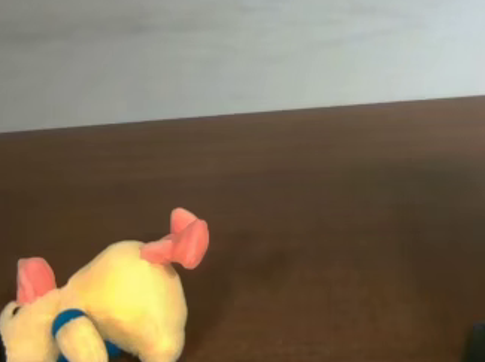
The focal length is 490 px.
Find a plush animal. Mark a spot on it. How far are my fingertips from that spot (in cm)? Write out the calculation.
Where the fingertips would meet: pixel (231, 349), depth ≈ 9.5 cm
Plush animal: pixel (117, 312), depth ≈ 28.3 cm
Ahead = object depth - fingertip depth = 28.3 - 9.5 = 18.8 cm
Right of the fingertips ≈ -6.9 cm
Down from the fingertips ≈ 4.4 cm
Distance = sqrt(ahead^2 + right^2 + down^2) = sqrt(18.8^2 + (-6.9)^2 + 4.4^2) = 20.5 cm
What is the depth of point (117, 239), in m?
0.42
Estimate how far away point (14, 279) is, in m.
0.39
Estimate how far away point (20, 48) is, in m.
0.59
